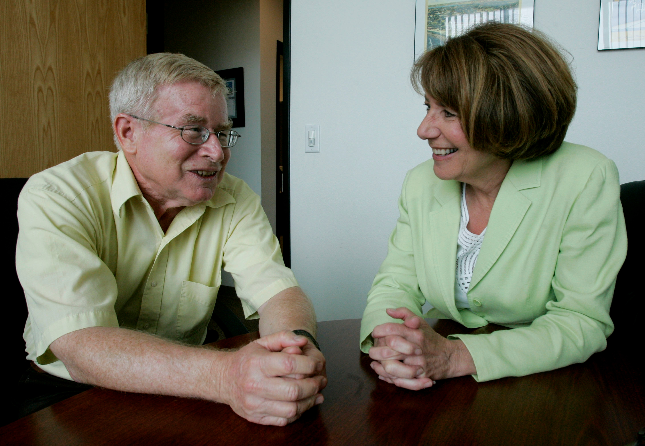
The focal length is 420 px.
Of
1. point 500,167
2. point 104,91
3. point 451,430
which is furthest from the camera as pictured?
point 104,91

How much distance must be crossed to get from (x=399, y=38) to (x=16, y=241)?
187cm

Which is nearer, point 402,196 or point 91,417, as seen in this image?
point 91,417

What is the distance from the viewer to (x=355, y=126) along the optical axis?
2.27 meters

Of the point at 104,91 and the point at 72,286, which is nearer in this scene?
the point at 72,286

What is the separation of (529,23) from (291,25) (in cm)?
124

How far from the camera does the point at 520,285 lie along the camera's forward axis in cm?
113

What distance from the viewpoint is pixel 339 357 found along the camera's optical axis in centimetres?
96

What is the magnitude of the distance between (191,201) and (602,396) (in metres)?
1.08

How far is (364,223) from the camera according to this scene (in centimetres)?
231

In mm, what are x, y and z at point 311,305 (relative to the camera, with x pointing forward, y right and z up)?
(1187, -32, -235)

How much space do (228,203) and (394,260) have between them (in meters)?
0.56

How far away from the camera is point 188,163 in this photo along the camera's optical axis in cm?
119

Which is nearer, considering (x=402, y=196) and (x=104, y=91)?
(x=402, y=196)

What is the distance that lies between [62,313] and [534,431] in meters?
0.92

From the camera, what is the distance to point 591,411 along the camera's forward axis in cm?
74

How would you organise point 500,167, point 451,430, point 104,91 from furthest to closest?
point 104,91 > point 500,167 > point 451,430

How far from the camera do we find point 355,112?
2266 mm

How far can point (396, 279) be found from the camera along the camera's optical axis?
126 cm

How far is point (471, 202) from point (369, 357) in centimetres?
61

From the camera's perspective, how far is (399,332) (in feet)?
2.93

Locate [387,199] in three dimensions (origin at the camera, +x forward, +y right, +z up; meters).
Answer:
(2.26, 0.35, 0.13)

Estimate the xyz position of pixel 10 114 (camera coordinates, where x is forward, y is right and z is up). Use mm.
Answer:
(1675, -1246, 434)
